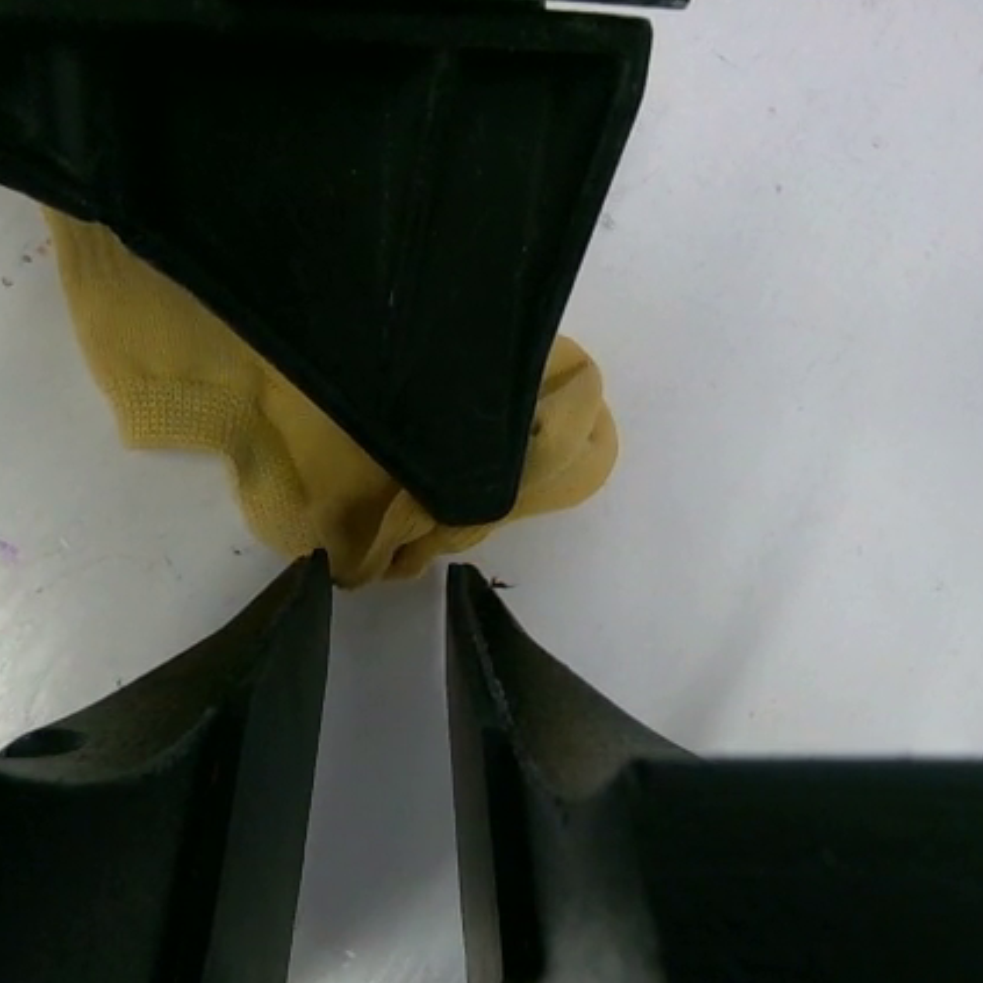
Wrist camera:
tool tip to the mustard-yellow sock located at (180, 386) (inches): 1.9
